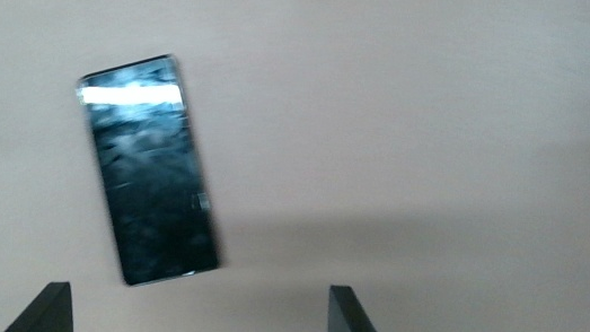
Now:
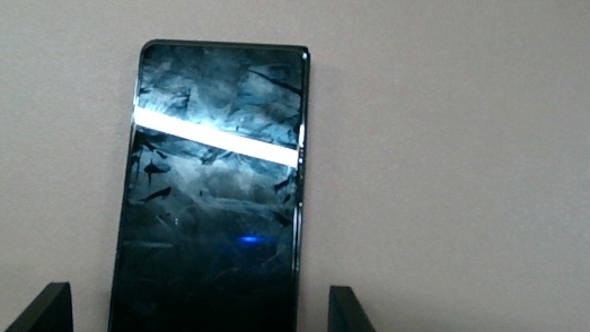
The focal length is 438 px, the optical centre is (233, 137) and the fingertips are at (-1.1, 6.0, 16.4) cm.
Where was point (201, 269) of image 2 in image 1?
[148, 190]
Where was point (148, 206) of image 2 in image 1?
[112, 167]
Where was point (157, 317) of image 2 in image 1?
[136, 220]
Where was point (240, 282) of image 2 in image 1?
[172, 189]
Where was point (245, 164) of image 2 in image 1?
[154, 129]
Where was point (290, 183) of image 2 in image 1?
[180, 132]
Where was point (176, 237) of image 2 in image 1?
[131, 178]
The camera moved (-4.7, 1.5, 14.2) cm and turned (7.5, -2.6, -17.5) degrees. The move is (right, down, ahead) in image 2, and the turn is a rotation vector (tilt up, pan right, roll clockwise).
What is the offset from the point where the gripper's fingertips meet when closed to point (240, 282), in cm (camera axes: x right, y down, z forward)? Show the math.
In image 1: (172, 189)
Lens distortion: small
With the camera's turn undone = (172, 189) rotated by (-7.5, 2.6, 17.5) degrees = (169, 229)
Parallax in x = 169 − 240 = -71 px
Pixels from centre = 169 − 233 = -64 px
Depth = (focal length × move right − pixels from centre × move ahead) / parallax = (438 × (-4.7) − (-64) × 14.2) / (-71) = (-2058.6 − (-908.8)) / (-71) = -1149.8 / (-71) = 16.2 cm
Right of the camera = (x − centre x) × depth / focal length = (240 − 233) × 16.2 / 438 = 0.3 cm
Down from the camera = (y − centre y) × depth / focal length = (282 − 137) × 16.2 / 438 = 5.4 cm
From the fingertips = (right, down, depth) − fingertips = (0.3, 5.4, 16.2) − (-1.1, 6.0, 16.4) = (1.4, -0.6, -0.2) cm
Between the fingers? yes
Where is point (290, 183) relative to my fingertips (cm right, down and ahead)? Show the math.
In image 1: (180, 132)
Lens distortion: small
With the camera's turn undone = (180, 132) rotated by (-7.5, 2.6, 17.5) degrees = (195, 176)
Parallax in x = 195 − 290 = -95 px
Pixels from centre = 195 − 233 = -38 px
Depth = (focal length × move right − pixels from centre × move ahead) / parallax = (438 × (-4.7) − (-38) × 14.2) / (-95) = (-2058.6 − (-539.6)) / (-95) = -1519 / (-95) = 16.0 cm
Right of the camera = (x − centre x) × depth / focal length = (290 − 233) × 16.0 / 438 = 2.1 cm
Down from the camera = (y − centre y) × depth / focal length = (183 − 137) × 16.0 / 438 = 1.7 cm
From the fingertips = (right, down, depth) − fingertips = (2.1, 1.7, 16.0) − (-1.1, 6.0, 16.4) = (3.2, -4.3, -0.4) cm
Between the fingers? no
